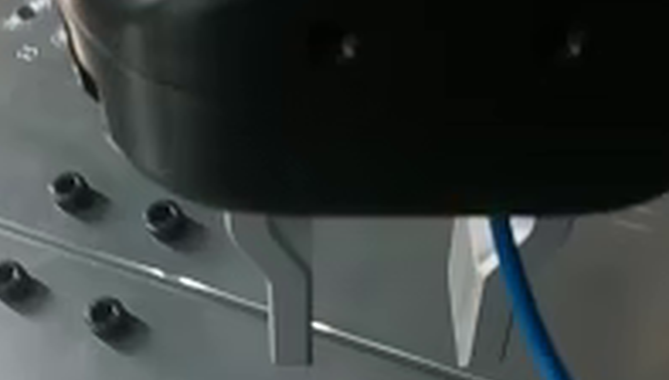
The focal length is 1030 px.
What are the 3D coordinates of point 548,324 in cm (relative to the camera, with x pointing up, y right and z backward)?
(-3.0, 4.8, -23.0)

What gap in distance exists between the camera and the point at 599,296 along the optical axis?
0.23m

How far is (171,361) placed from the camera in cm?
24.0

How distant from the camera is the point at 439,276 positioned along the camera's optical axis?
0.795 ft

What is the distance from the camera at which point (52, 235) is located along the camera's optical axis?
10.58 inches

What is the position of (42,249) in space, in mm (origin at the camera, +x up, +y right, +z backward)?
(-15, -76, -267)

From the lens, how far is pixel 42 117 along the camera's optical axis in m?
0.29

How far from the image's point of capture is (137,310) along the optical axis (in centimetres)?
25.1

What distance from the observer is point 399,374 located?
0.23m

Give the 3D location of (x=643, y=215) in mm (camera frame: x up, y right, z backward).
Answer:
(-6, 72, -244)

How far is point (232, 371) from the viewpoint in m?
0.24

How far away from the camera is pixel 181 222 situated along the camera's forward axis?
262 mm
